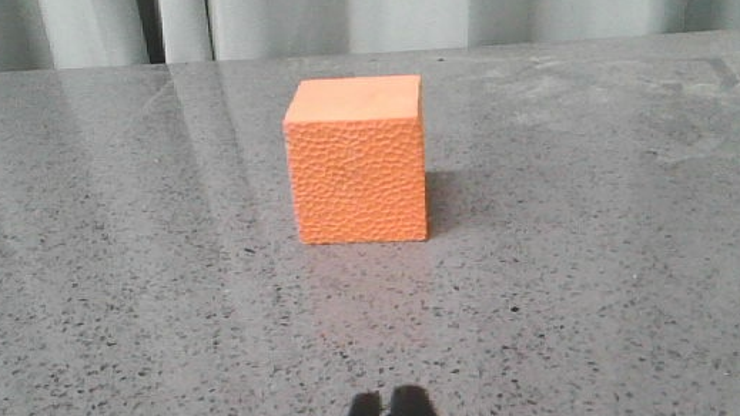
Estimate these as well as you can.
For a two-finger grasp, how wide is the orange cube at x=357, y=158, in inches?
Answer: About 2.3in
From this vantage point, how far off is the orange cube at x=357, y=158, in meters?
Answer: About 0.301m
